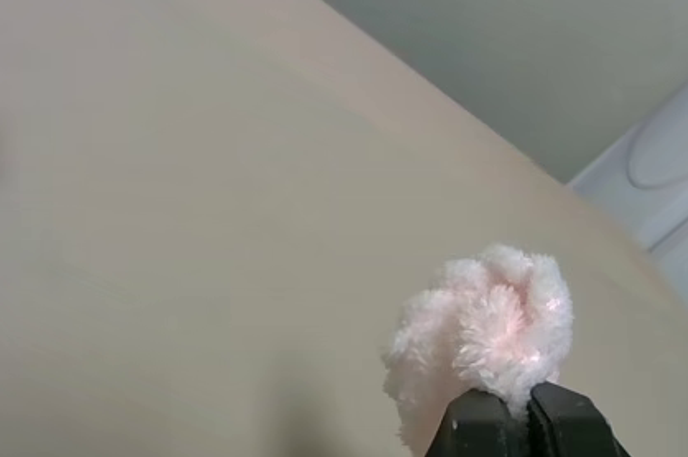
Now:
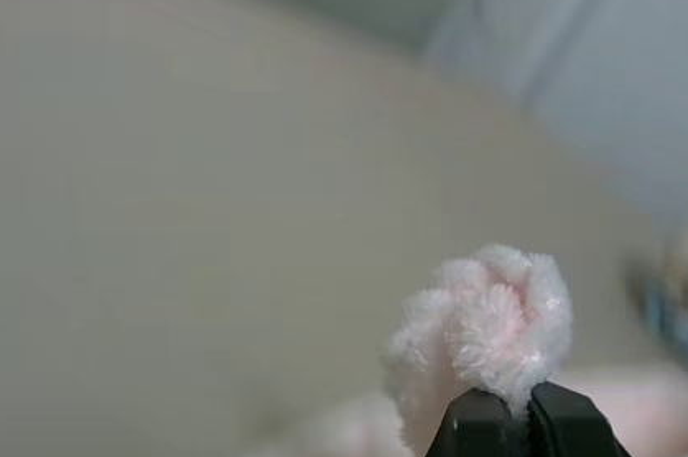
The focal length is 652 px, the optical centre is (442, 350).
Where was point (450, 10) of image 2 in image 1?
[597, 149]
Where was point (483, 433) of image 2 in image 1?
on the gripper
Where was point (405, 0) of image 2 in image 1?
[561, 129]
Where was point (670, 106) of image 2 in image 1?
out of view
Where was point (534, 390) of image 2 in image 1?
on the gripper
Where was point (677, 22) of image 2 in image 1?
out of view
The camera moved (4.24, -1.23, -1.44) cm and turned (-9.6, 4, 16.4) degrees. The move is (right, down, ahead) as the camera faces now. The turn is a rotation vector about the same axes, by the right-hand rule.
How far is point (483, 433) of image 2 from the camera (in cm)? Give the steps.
Same point in image 1: it moves with the camera, so can't triangulate
Estimated depth ≈ 7.5 cm
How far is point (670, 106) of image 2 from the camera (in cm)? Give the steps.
Same point in image 1: out of view, so can't triangulate
Estimated depth ≈ 88.5 cm
